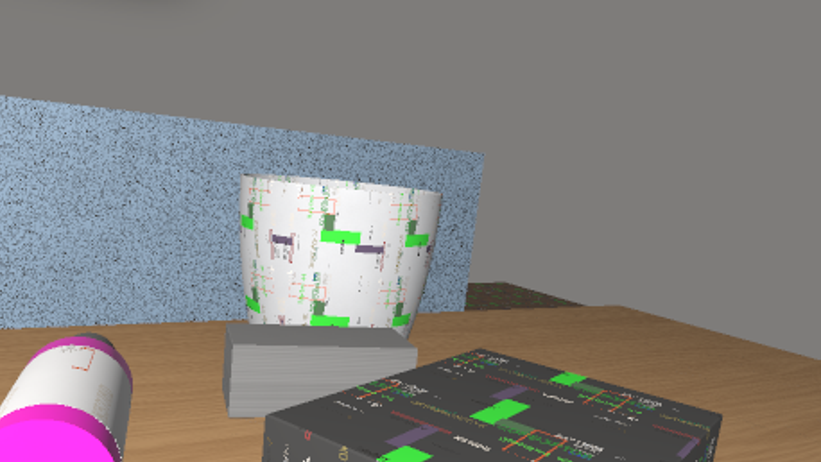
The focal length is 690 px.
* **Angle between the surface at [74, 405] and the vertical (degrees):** 71
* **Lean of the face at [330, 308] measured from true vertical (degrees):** 10
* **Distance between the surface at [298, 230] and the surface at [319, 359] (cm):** 9.9
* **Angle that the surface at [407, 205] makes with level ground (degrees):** 89
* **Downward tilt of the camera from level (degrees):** 5
